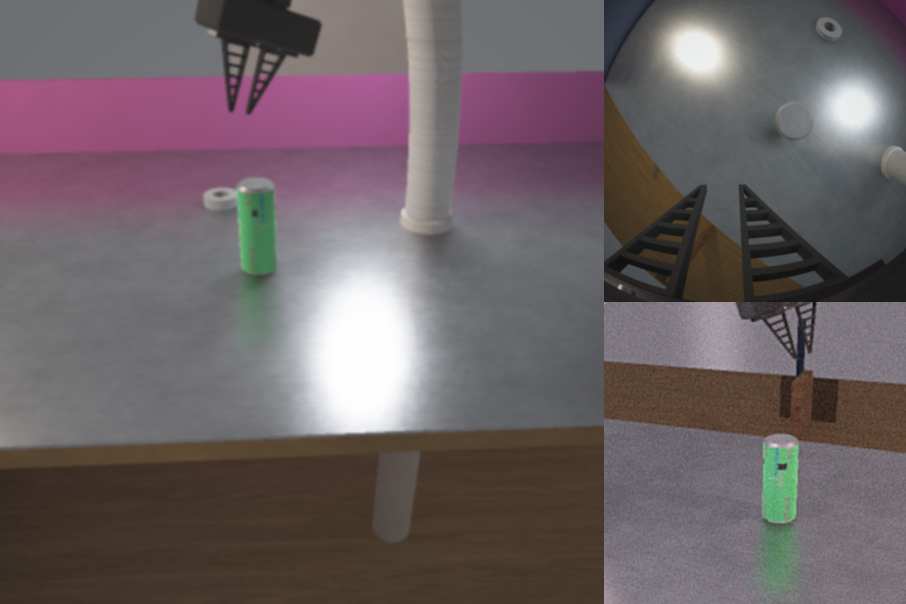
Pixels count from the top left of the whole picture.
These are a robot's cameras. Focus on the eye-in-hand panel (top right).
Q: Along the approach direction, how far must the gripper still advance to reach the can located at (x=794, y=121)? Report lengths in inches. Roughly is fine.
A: 4 inches
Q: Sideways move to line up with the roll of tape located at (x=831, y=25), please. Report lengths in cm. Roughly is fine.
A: 25 centimeters right
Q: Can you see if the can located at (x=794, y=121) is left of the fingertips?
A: No
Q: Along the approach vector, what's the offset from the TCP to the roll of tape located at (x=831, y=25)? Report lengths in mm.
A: 219 millimeters
